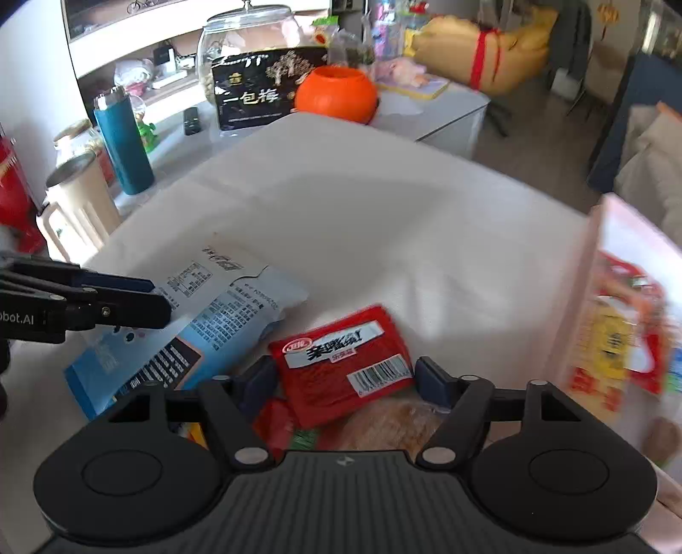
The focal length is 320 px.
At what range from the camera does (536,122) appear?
179.8cm

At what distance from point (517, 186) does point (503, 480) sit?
313 mm

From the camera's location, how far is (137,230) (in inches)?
9.15

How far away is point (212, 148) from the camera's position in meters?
0.534

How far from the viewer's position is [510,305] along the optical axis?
19.5cm

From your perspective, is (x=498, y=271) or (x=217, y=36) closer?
(x=498, y=271)

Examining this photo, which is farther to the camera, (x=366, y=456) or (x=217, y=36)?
(x=217, y=36)

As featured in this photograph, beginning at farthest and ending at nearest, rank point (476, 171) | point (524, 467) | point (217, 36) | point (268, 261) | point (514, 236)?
point (217, 36) > point (476, 171) > point (514, 236) > point (268, 261) > point (524, 467)

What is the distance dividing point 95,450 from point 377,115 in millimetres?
734

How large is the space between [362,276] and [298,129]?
0.230 metres

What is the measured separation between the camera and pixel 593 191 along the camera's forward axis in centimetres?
129.8

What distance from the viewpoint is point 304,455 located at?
0.055 metres

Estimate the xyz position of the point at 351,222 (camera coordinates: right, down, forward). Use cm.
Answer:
(0.4, -4.9, 23.7)

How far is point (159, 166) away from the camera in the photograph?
50.7 cm

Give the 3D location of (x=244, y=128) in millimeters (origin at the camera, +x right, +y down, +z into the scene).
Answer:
(-211, -330, 579)

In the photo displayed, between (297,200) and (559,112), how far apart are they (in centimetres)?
311.6

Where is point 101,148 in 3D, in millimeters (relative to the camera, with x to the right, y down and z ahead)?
(-460, -260, 420)

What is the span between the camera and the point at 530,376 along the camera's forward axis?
0.164 metres

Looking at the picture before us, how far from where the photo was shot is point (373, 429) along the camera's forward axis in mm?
117

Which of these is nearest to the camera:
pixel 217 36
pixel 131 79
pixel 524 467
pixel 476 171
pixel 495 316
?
pixel 524 467

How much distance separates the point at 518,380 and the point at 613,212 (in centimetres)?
15.3

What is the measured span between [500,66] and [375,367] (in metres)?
1.716

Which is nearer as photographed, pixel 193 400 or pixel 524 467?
pixel 524 467
